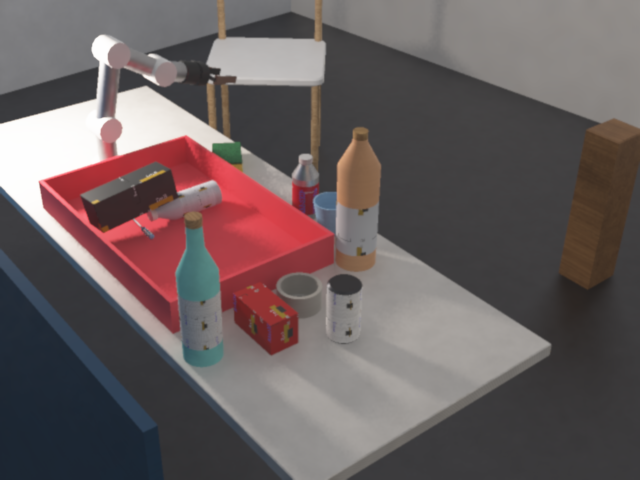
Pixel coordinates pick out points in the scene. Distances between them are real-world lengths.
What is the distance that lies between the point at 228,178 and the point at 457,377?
82.0 cm

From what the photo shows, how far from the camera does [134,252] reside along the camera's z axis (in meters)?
1.95

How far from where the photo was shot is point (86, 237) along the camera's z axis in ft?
6.32

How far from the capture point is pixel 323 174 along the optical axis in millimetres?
3546

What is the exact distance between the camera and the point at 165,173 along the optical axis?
1.98 m

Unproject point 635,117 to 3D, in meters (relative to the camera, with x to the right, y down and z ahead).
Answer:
(1.368, -0.531, 3.852)

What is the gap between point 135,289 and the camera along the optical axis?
1794 mm

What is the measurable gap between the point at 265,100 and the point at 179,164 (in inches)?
75.37

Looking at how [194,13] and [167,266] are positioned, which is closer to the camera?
[167,266]

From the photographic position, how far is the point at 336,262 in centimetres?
192.1

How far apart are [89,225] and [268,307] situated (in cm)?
48.5

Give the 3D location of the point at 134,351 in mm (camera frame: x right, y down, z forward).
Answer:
(-545, 327, 2610)

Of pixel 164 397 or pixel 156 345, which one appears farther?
pixel 164 397

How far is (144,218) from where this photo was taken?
6.777 ft

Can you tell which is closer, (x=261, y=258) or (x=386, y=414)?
(x=386, y=414)

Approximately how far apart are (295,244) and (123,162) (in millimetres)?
514

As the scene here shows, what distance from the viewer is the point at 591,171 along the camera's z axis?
8.948 feet
